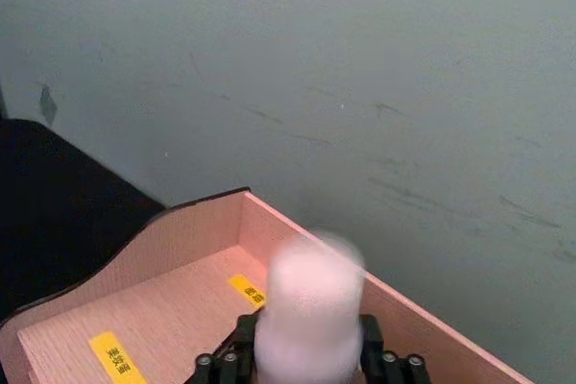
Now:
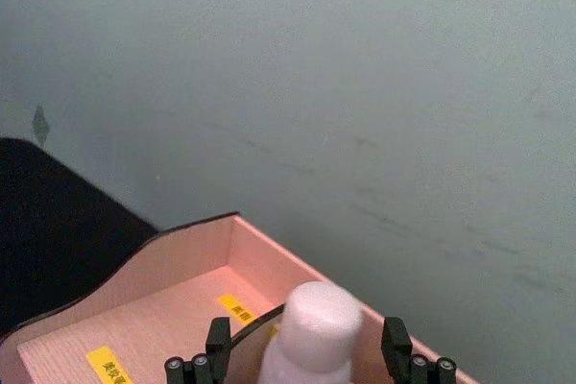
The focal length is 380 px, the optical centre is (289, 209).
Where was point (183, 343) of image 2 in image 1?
[193, 328]
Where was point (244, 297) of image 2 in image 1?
[256, 277]
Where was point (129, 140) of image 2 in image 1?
[135, 118]
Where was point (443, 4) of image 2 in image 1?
out of view
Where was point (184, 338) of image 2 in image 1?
[194, 322]
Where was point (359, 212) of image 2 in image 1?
[379, 186]
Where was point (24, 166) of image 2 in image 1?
[32, 148]
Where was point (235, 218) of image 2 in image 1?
[246, 194]
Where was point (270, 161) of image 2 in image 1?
[282, 134]
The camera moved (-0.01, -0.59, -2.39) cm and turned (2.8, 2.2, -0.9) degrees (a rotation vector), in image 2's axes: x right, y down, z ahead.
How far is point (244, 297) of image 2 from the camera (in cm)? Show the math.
Match in image 1: (256, 277)
Lens distortion: small
Corrected for the turn = (256, 277) rotated by (-2.8, -2.2, 0.9) degrees = (240, 296)
Disparity in x = 240 - 244 = -4 px, too small to triangulate
Depth by eye ~ 32.7 cm
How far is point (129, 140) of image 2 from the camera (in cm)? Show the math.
Match in image 1: (135, 118)
Lens distortion: small
Corrected for the turn = (135, 118) rotated by (-2.8, -2.2, 0.9) degrees = (121, 134)
Disparity in x = 121 - 129 = -8 px, too small to triangulate
Depth by eye ~ 53.7 cm
